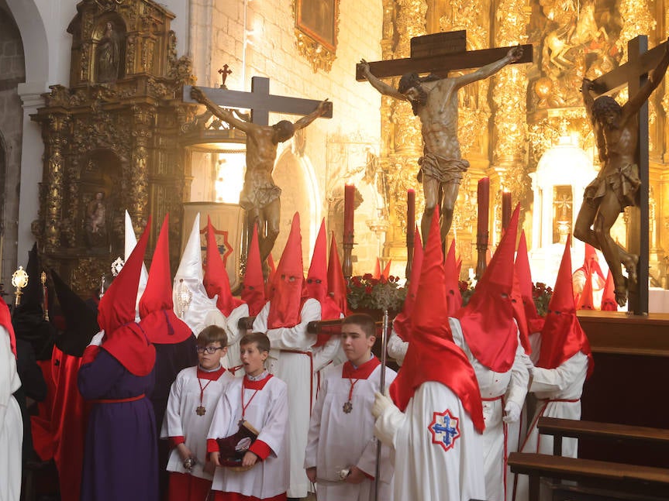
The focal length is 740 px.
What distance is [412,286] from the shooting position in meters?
4.61

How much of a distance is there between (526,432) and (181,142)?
21.3 ft

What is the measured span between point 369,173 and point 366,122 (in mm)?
1339

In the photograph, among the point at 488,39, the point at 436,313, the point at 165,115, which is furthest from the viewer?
the point at 488,39

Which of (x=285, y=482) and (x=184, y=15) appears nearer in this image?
(x=285, y=482)

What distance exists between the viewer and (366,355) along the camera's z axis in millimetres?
3895

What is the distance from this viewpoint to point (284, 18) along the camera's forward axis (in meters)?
12.9

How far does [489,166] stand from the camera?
1685 cm

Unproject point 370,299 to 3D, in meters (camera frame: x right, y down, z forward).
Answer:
(0.31, 0.43, 6.48)

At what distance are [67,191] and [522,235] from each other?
7.80 meters

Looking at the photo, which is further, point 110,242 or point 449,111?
point 110,242

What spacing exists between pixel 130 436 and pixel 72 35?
9085 millimetres

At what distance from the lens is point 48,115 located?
36.8ft

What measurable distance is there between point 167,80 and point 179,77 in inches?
7.6

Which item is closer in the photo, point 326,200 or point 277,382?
point 277,382

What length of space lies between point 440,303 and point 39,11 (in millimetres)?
10289

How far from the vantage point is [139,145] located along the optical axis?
10487mm

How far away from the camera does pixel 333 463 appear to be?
387 cm

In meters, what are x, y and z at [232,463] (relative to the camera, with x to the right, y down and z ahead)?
(-0.55, 1.15, 3.93)

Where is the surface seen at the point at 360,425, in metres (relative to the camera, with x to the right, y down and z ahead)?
(0.14, 0.92, 3.88)

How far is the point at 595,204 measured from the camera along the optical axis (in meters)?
6.38

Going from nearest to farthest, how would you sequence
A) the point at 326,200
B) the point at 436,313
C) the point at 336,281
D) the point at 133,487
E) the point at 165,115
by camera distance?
the point at 436,313 → the point at 133,487 → the point at 336,281 → the point at 165,115 → the point at 326,200

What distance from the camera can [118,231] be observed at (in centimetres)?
1076
